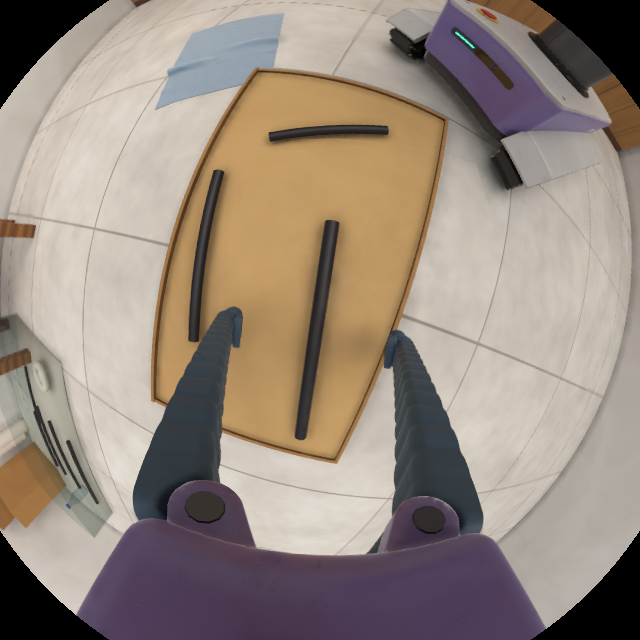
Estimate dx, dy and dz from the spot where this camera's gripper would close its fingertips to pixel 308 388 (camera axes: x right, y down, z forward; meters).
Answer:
(-0.011, 0.086, 0.046)

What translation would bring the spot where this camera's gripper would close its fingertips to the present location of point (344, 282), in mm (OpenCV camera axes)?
(44, -77, 39)

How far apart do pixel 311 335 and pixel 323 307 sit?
4.4cm

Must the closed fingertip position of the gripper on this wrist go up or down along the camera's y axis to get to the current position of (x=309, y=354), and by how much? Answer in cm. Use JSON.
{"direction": "down", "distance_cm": 3.0}

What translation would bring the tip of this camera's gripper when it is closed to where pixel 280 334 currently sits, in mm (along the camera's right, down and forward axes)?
(-54, 2, 52)

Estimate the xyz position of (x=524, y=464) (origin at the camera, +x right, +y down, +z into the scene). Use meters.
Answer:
(0.736, 0.520, 0.477)

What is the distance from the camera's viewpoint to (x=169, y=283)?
13.27 inches

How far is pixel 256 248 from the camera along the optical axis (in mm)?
331

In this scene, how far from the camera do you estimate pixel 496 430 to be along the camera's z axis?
433 millimetres

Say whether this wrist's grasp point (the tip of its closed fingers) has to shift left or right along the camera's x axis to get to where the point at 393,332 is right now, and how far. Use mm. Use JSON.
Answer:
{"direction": "right", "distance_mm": 102}

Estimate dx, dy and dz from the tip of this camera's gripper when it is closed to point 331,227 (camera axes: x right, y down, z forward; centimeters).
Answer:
(2.3, -15.1, 0.4)

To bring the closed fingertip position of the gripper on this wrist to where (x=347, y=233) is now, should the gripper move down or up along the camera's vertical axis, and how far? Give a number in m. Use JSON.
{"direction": "up", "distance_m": 0.151}

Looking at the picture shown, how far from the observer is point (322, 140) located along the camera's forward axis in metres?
0.299

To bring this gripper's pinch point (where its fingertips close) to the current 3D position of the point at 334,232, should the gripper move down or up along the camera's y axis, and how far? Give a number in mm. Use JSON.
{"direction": "up", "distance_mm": 144}

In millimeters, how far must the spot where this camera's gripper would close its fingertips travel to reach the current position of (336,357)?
78

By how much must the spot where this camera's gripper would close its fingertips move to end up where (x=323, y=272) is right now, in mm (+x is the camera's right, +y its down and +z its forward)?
(12, -87, 15)

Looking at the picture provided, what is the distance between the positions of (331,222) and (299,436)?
348 mm

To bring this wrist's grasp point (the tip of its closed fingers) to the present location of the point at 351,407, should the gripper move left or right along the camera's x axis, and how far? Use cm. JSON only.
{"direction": "right", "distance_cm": 6.2}

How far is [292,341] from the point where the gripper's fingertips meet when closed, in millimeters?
66
